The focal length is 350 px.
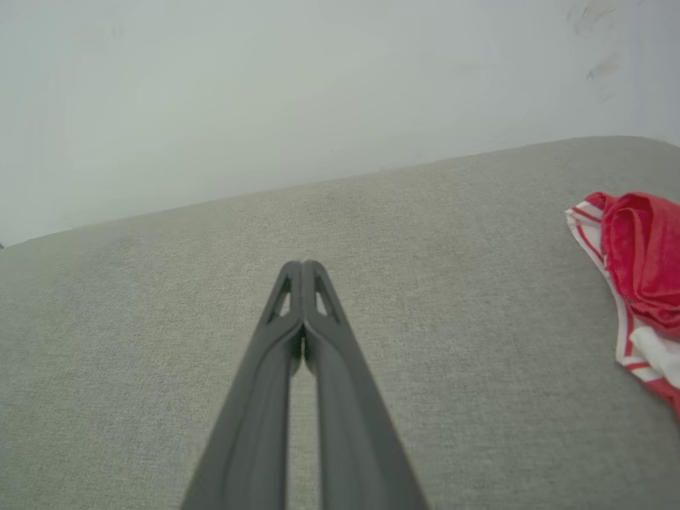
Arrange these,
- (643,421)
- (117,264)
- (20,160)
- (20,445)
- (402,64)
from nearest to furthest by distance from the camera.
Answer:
(643,421)
(20,445)
(117,264)
(402,64)
(20,160)

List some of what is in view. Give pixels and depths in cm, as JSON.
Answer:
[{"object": "garment", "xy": [676, 284], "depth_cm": 21.6}]

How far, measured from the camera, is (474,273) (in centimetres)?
28.5

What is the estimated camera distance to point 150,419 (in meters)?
0.23

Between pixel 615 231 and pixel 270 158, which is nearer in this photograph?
pixel 615 231

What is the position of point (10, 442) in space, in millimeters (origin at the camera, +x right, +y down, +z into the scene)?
(-257, 148, 233)

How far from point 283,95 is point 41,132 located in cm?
53.0

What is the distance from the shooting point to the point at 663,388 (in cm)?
19.5

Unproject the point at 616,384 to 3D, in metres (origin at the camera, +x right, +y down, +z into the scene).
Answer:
(0.155, 0.073, 0.208)

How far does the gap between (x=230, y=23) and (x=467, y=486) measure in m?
0.64

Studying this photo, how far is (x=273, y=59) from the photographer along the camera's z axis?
1.826ft

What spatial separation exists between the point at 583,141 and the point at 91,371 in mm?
603

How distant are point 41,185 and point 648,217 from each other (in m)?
1.03

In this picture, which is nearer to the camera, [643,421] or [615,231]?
[643,421]

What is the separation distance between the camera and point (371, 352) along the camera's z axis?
24.3 centimetres

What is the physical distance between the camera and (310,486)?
0.19 metres

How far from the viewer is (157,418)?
0.23 metres

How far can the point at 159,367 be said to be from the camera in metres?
0.26
